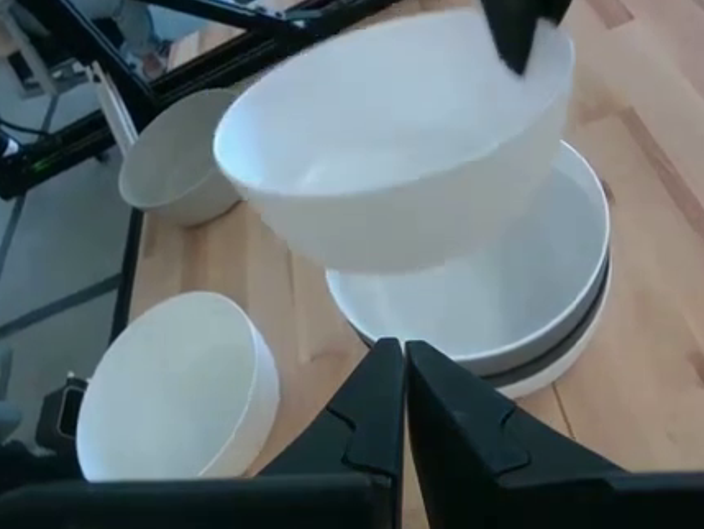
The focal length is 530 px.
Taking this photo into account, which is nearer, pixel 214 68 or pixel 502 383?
pixel 502 383

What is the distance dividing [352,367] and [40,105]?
2.375 meters

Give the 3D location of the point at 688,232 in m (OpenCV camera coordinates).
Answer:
(0.222, -0.021, 0.346)

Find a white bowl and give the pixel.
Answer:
[498,308]

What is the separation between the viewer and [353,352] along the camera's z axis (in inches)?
15.96

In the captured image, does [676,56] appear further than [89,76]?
No

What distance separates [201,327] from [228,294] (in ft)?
0.195

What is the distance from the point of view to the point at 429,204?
0.621 feet

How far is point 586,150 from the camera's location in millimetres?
414

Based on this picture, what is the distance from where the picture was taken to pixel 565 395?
32.5 centimetres

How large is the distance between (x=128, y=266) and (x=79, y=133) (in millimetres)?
302

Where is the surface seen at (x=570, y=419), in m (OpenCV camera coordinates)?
(0.131, 0.093, 0.316)

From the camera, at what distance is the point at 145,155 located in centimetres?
60.3

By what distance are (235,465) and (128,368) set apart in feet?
0.448

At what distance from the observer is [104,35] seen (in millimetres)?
650

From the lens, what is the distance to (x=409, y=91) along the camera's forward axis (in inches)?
11.27

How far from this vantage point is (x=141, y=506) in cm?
3.4

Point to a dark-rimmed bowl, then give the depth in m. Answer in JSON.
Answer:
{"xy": [563, 347], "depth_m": 0.276}

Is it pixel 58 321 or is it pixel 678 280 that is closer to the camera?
pixel 678 280
